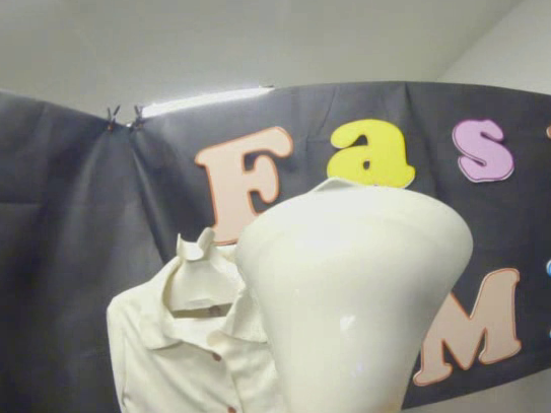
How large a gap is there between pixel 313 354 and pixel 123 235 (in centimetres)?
87.7

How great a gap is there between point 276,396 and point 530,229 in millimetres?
838

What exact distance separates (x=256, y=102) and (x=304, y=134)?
0.21m

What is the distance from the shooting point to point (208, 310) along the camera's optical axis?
46.8cm

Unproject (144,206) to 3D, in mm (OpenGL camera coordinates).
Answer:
(-391, 18, -921)

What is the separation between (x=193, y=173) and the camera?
37.58 inches

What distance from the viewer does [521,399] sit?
0.40 meters

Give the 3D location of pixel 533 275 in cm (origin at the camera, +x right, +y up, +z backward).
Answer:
(71.4, -18.9, -68.7)

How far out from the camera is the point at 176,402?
16.78 inches

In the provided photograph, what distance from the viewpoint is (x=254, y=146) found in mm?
935

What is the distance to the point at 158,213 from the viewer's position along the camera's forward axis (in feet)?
2.98

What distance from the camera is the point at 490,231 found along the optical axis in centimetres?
74.5

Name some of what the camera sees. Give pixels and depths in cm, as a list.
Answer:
- cream garment steamer (350, 325): 9.5 cm
- cream button-up shirt (188, 376): 43.2 cm

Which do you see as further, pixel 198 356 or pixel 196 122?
pixel 196 122

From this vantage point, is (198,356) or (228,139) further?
(228,139)

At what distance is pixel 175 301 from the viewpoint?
47.8cm

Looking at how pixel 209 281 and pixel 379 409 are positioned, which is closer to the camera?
pixel 379 409

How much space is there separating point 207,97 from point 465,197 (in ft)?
2.91
